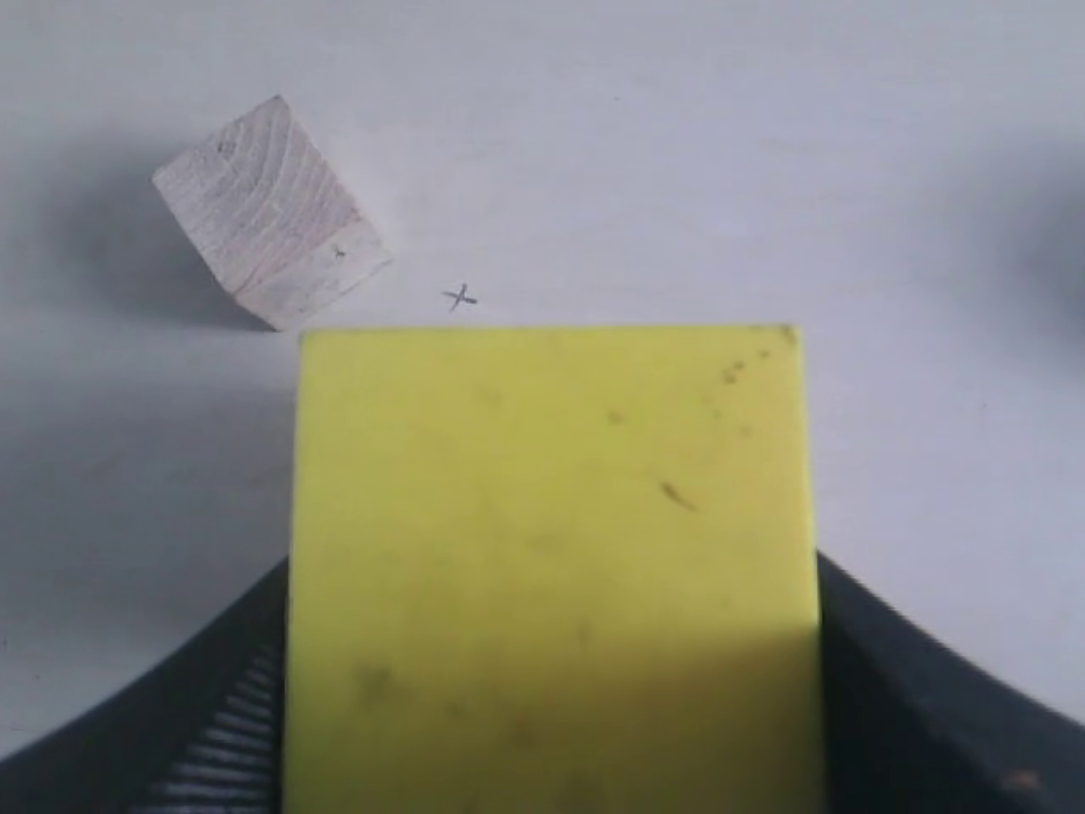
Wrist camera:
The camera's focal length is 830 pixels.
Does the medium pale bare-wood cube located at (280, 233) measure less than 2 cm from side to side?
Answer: No.
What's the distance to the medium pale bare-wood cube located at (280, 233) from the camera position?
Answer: 20.7 cm.
